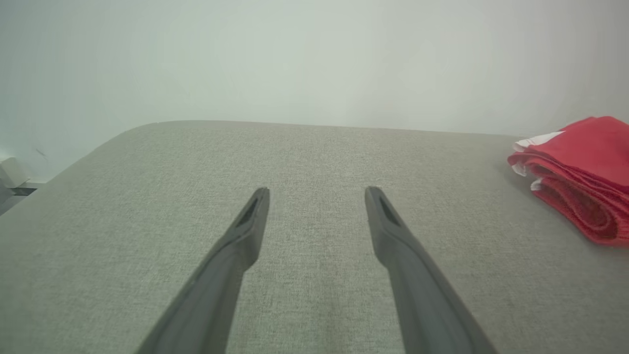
which farther pixel (557, 199) or pixel (287, 37): Pixel (287, 37).
which farther pixel (536, 198) or pixel (165, 302): Pixel (536, 198).
which farther pixel (132, 261) or pixel (561, 61): Pixel (561, 61).
pixel (282, 130) → pixel (287, 37) length: 0.242 m.
pixel (282, 130) depth: 0.402 m.
